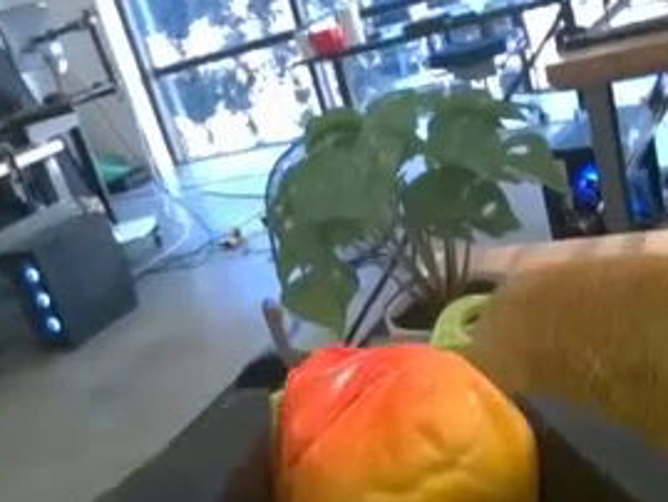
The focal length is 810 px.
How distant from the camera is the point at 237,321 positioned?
3122 millimetres

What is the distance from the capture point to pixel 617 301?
141 millimetres

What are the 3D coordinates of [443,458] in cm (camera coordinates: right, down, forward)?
(1.2, 2.3, 9.0)

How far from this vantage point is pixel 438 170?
18.81 inches

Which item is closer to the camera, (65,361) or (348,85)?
(65,361)

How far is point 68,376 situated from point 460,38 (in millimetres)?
2286

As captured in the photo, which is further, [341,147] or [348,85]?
[348,85]

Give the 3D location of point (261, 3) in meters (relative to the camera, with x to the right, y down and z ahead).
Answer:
(-0.392, -1.344, 4.446)

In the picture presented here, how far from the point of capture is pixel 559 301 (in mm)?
146

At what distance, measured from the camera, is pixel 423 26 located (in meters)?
3.889

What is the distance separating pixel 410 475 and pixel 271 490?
0.017 m

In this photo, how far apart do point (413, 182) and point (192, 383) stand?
2.354 m

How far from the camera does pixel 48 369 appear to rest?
3.273 m

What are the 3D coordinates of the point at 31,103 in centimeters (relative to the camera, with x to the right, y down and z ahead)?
(-139.6, -67.8, 372.8)

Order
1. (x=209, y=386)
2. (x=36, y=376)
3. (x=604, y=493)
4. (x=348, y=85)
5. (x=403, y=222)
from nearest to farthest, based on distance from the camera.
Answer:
(x=604, y=493), (x=403, y=222), (x=209, y=386), (x=36, y=376), (x=348, y=85)

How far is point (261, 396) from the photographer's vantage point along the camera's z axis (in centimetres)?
10.2

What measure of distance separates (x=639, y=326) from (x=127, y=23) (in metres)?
5.018

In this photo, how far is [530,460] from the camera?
94 mm

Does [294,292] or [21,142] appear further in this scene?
[21,142]

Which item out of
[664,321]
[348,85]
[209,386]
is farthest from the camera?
[348,85]

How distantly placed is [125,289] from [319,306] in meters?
3.180

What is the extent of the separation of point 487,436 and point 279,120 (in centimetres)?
458.4

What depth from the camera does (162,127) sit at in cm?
491.1
